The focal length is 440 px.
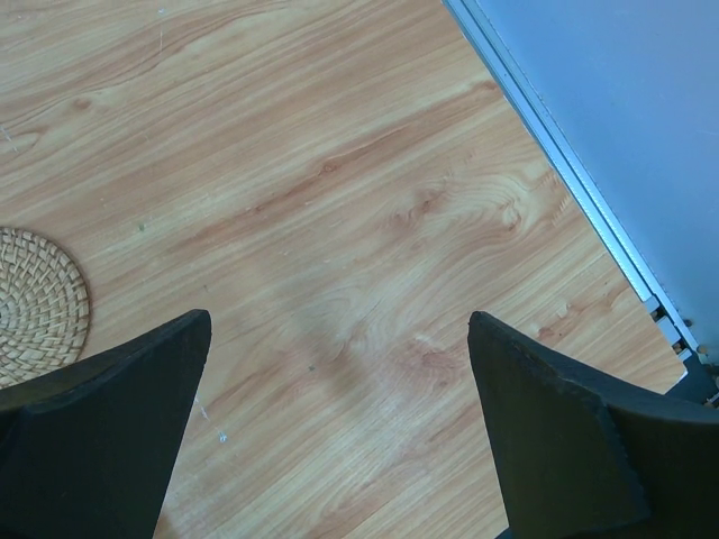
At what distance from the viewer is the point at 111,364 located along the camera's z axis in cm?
9.6

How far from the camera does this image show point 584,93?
0.344 meters

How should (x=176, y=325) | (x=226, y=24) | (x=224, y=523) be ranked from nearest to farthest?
(x=176, y=325)
(x=224, y=523)
(x=226, y=24)

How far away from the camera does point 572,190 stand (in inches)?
14.40

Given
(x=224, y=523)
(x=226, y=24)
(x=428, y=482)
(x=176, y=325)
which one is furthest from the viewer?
(x=226, y=24)

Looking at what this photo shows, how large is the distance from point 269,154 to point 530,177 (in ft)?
0.612

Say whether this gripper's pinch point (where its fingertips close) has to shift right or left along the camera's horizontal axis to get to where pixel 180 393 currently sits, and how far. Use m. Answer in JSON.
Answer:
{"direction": "left", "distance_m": 0.044}

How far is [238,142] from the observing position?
28.5 centimetres

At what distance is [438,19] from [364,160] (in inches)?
5.09

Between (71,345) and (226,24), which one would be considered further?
(226,24)

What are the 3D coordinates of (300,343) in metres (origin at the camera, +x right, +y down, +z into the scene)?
(-0.034, 0.047, 0.270)

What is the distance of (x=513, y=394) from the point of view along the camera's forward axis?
0.108 m

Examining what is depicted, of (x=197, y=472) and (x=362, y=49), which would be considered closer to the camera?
(x=197, y=472)

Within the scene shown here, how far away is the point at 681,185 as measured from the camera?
1.040 feet

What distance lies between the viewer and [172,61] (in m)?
0.286

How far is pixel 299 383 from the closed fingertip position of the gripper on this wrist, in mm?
131

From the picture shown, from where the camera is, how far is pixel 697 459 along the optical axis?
0.051m

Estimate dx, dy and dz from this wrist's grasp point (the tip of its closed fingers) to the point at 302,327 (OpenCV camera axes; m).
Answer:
(-0.027, 0.018, 0.123)

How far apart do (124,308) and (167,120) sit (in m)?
0.122

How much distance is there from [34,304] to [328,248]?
17.4cm

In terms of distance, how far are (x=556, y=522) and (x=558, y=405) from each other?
2.4 centimetres

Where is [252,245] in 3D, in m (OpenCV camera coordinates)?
(-0.065, -0.013, 0.275)

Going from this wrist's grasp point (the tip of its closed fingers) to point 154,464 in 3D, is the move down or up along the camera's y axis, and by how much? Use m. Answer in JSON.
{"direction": "down", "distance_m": 0.031}

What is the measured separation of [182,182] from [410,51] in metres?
0.187

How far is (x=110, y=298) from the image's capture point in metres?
0.256

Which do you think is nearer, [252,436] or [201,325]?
[201,325]

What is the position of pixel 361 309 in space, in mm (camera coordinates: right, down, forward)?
(3, 27, 280)
